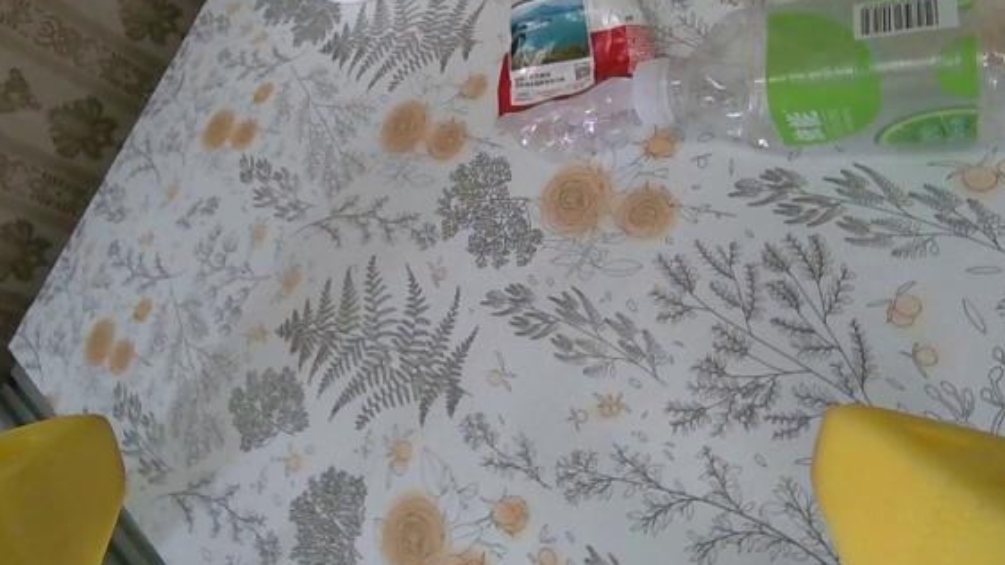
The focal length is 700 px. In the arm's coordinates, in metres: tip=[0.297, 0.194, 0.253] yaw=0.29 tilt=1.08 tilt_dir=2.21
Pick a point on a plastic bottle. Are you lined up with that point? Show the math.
Plastic bottle: at (916, 63)
Spot straight below the gripper: (798, 536)
Error right in the picture ≈ 0.090 m
Error up in the picture ≈ 0.150 m
Picture right, in the arm's axes = (cos(yaw), sin(yaw)) = (cos(0.29), sin(0.29)) = (0.958, 0.286)
Picture up, in the arm's axes = (-sin(yaw), cos(yaw)) = (-0.286, 0.958)
Move = error right · picture right + error up · picture up = 0.090 · (0.958, 0.286) + 0.150 · (-0.286, 0.958) = (0.043, 0.169) m
Target = tip + move = (0.297, 0.194) + (0.043, 0.169) = (0.340, 0.363) m
Distance to move = √(0.043² + 0.169²) = 0.174 m
Lined up (within 0.02 m)? 0.174 ≥ 0.02, so no
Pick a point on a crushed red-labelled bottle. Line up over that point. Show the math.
Crushed red-labelled bottle: at (580, 29)
Spot straight below the gripper: (798, 536)
Error right in the picture ≈ -0.044 m
Error up in the picture ≈ 0.248 m
Picture right, in the arm's axes = (cos(yaw), sin(yaw)) = (cos(0.29), sin(0.29)) = (0.958, 0.286)
Picture up, in the arm's axes = (-sin(yaw), cos(yaw)) = (-0.286, 0.958)
Move = error right · picture right + error up · picture up = -0.044 · (0.958, 0.286) + 0.248 · (-0.286, 0.958) = (-0.113, 0.225) m
Target = tip + move = (0.297, 0.194) + (-0.113, 0.225) = (0.184, 0.419) m
Distance to move = √((-0.113)² + 0.225²) = 0.252 m
Lined up to begin with (within 0.02 m)? 0.252 ≥ 0.02, so no
